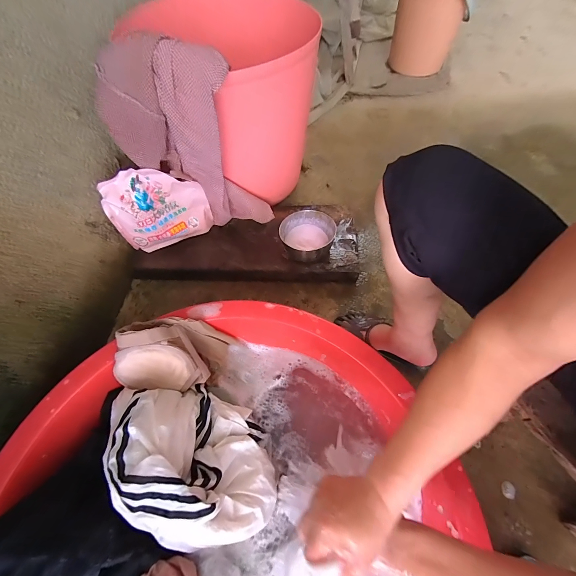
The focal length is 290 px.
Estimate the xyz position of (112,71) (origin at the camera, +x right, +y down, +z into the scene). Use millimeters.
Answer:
(-292, -359, 474)

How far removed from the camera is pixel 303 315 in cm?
52.8

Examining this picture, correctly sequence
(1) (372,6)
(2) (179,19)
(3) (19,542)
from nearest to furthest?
(3) (19,542) < (2) (179,19) < (1) (372,6)

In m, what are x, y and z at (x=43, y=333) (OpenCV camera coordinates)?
(-0.441, 0.083, 0.517)

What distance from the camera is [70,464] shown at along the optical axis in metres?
0.438

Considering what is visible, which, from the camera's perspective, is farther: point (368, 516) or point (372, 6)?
point (372, 6)

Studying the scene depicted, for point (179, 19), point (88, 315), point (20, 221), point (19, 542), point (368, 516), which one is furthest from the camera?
point (179, 19)

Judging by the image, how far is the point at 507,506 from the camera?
1.660 feet

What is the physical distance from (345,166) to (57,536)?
1113 millimetres

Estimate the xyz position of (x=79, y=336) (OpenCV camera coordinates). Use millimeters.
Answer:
(-439, 103, 601)

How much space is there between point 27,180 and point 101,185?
135 millimetres

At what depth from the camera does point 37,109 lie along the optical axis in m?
0.491

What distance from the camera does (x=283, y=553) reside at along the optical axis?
0.406 m

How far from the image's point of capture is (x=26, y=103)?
471mm

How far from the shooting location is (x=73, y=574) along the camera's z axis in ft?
1.134

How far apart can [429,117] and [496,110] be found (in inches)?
10.79

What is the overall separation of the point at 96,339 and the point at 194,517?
468mm

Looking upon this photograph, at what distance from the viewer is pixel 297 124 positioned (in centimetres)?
73.4

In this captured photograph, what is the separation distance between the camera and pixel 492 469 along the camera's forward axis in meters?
0.541

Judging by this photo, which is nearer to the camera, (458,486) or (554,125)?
(458,486)

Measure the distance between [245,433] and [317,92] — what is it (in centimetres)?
119.7

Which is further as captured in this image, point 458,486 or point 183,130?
point 183,130

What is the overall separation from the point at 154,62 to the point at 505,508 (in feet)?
3.168
